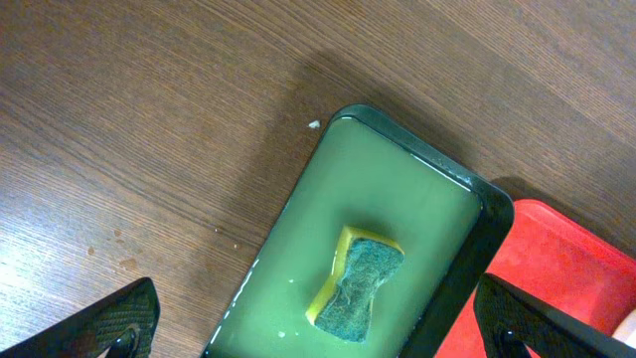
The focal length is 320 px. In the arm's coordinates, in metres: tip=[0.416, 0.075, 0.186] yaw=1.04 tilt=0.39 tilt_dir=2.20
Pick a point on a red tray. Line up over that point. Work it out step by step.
Red tray: pixel (555, 260)
Spot straight below the gripper: (281, 194)
Offset right in the picture ≈ 0.291 m
Offset up in the picture ≈ -0.074 m
Picture right, in the arm's axes = (cos(yaw), sin(yaw)) = (cos(1.04), sin(1.04)) = (0.506, 0.862)
Picture up, in the arm's axes = (-sin(yaw), cos(yaw)) = (-0.862, 0.506)
Move = offset right * picture right + offset up * picture up = 0.291 * (0.506, 0.862) + (-0.074) * (-0.862, 0.506) = (0.211, 0.213) m
Goal = tip + move = (0.416, 0.075) + (0.211, 0.213) = (0.627, 0.288) m
Length of the move = sqrt(0.211^2 + 0.213^2) = 0.300 m
Lined up already (within 0.02 m)? 0.300 >= 0.02, so no
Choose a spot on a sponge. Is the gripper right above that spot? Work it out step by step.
Sponge: pixel (370, 255)
Spot straight below the gripper: (281, 194)
Offset right in the picture ≈ 0.075 m
Offset up in the picture ≈ -0.049 m
Picture right, in the arm's axes = (cos(yaw), sin(yaw)) = (cos(1.04), sin(1.04)) = (0.506, 0.862)
Picture up, in the arm's axes = (-sin(yaw), cos(yaw)) = (-0.862, 0.506)
Move = offset right * picture right + offset up * picture up = 0.075 * (0.506, 0.862) + (-0.049) * (-0.862, 0.506) = (0.080, 0.040) m
Goal = tip + move = (0.416, 0.075) + (0.080, 0.040) = (0.496, 0.115) m
Length of the move = sqrt(0.080^2 + 0.040^2) = 0.089 m
Lined up (within 0.02 m)? 0.089 >= 0.02, so no
